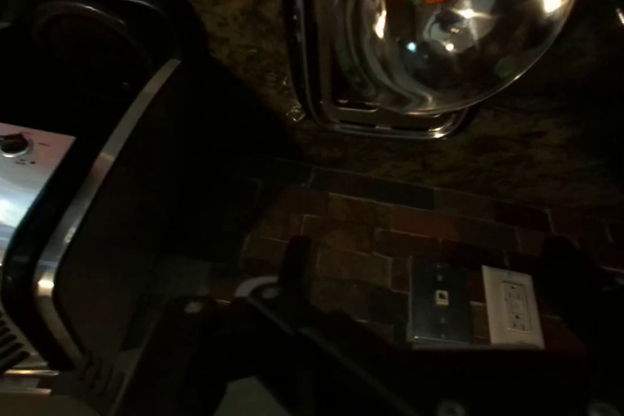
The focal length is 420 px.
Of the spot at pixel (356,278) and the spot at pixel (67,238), the spot at pixel (67,238) is higher.
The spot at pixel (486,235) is 8cm above the counter.
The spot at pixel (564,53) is 0cm above the counter.
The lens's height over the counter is 44cm.
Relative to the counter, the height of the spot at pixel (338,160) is 0cm.
